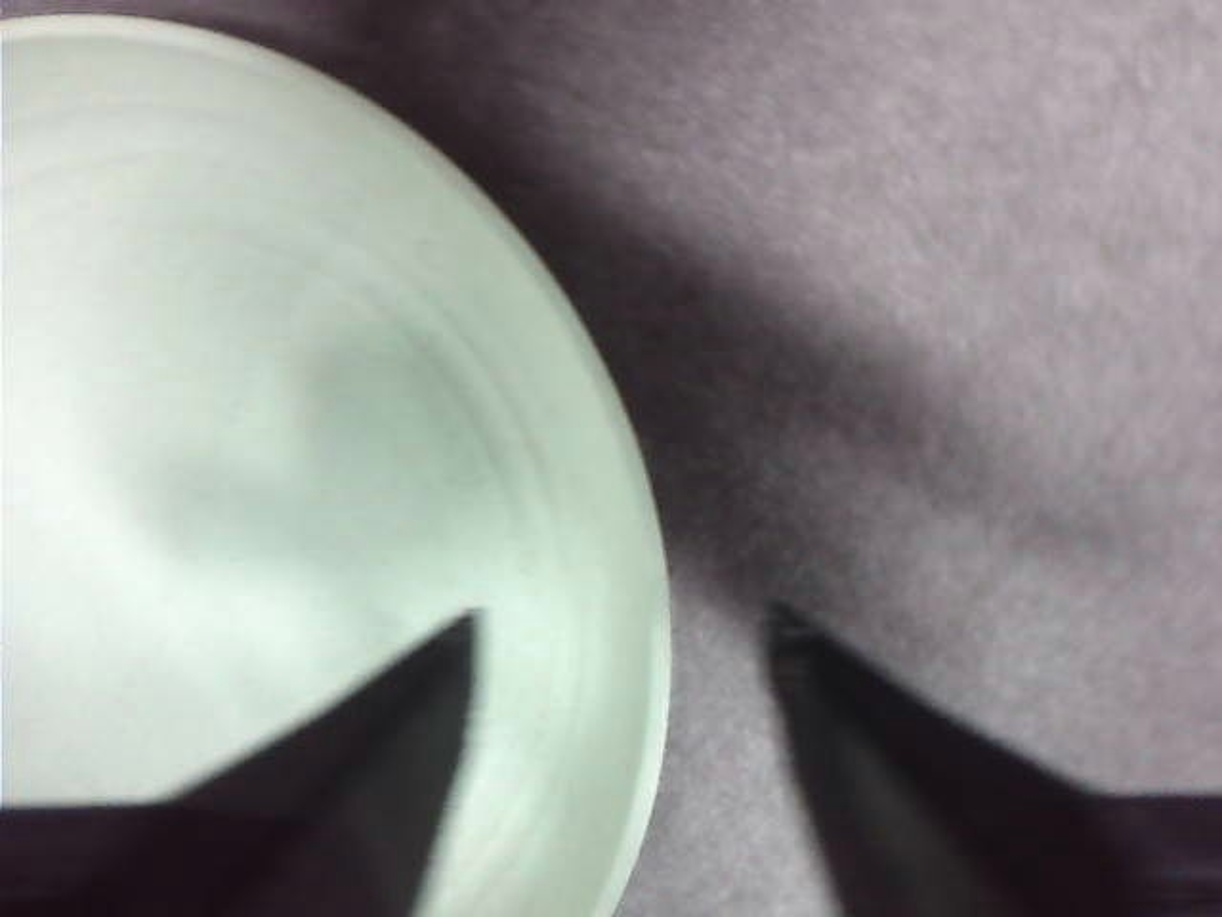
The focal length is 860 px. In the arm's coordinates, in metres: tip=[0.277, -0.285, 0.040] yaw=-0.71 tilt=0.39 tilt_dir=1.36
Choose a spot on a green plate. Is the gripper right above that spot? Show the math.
Green plate: at (251, 423)
Spot straight below the gripper: (636, 623)
Error right in the image ~ -0.081 m
Error up in the image ~ 0.034 m
Image right, in the arm's axes = (cos(yaw), sin(yaw)) = (cos(-0.71), sin(-0.71)) = (0.758, -0.652)
Image up, in the arm's axes = (-sin(yaw), cos(yaw)) = (0.652, 0.758)
Move = error right * image right + error up * image up = -0.081 * (0.758, -0.652) + 0.034 * (0.652, 0.758) = (-0.039, 0.079) m
Target = tip + move = (0.277, -0.285) + (-0.039, 0.079) = (0.238, -0.206) m
Length of the move = sqrt((-0.039)**2 + 0.079**2) = 0.088 m
Lined up (within 0.02 m)? 0.088 >= 0.02, so no
